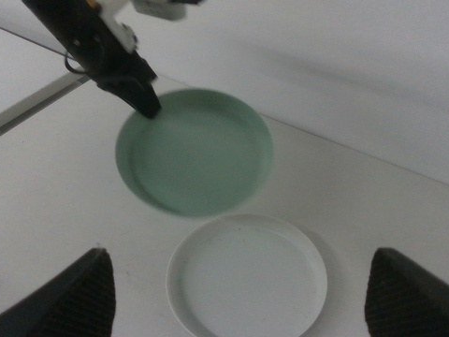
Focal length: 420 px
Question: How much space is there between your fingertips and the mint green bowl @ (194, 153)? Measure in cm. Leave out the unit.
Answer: 39.7

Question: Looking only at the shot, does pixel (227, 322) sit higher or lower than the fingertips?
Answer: lower

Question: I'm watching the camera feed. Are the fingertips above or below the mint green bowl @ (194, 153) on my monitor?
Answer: below

